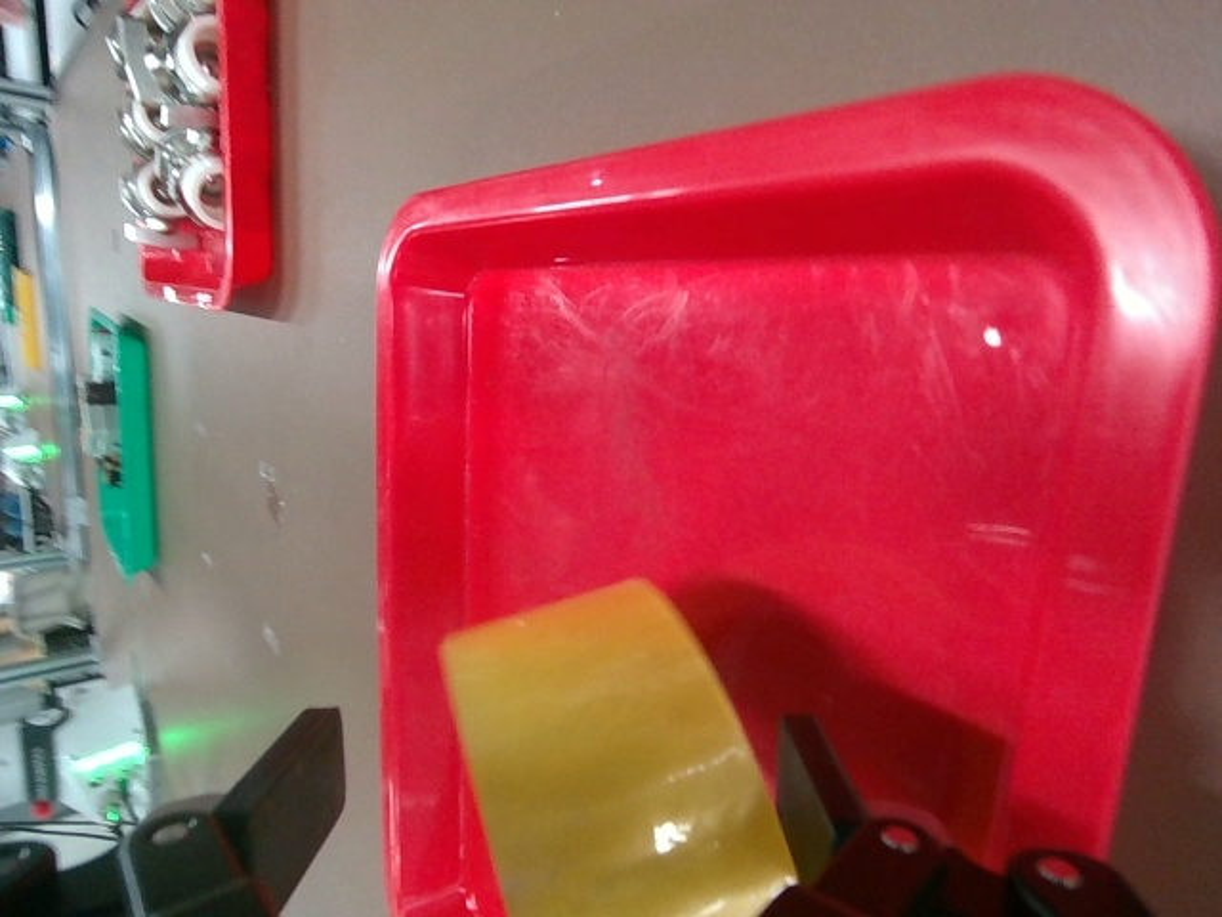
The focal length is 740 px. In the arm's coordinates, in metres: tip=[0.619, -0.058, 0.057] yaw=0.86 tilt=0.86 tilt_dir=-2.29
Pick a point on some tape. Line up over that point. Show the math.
Tape: pixel (611, 767)
Where the gripper would land: (567, 730)
Offset right in the picture ≈ 0.022 m
Offset up in the picture ≈ 0.002 m
Picture right, in the arm's axes = (cos(yaw), sin(yaw)) = (cos(0.86), sin(0.86)) = (0.652, 0.758)
Picture up, in the arm's axes = (-sin(yaw), cos(yaw)) = (-0.758, 0.652)
Move = offset right × picture right + offset up × picture up = 0.022 × (0.652, 0.758) + 0.002 × (-0.758, 0.652) = (0.013, 0.018) m
Goal = tip + move = (0.619, -0.058) + (0.013, 0.018) = (0.632, -0.040) m
Length of the move = √(0.013² + 0.018²) = 0.022 m
Lined up already (within 0.02 m)? 0.022 ≥ 0.02, so no
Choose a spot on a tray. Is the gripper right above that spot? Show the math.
Tray: pixel (802, 423)
Where the gripper would land: (567, 730)
Offset right in the picture ≈ 0.021 m
Offset up in the picture ≈ 0.066 m
Picture right, in the arm's axes = (cos(yaw), sin(yaw)) = (cos(0.86), sin(0.86)) = (0.652, 0.758)
Picture up, in the arm's axes = (-sin(yaw), cos(yaw)) = (-0.758, 0.652)
Move = offset right × picture right + offset up × picture up = 0.021 × (0.652, 0.758) + 0.066 × (-0.758, 0.652) = (-0.036, 0.059) m
Goal = tip + move = (0.619, -0.058) + (-0.036, 0.059) = (0.583, 0.001) m
Length of the move = √((-0.036)² + 0.059²) = 0.069 m
Lined up (within 0.02 m)? 0.069 ≥ 0.02, so no
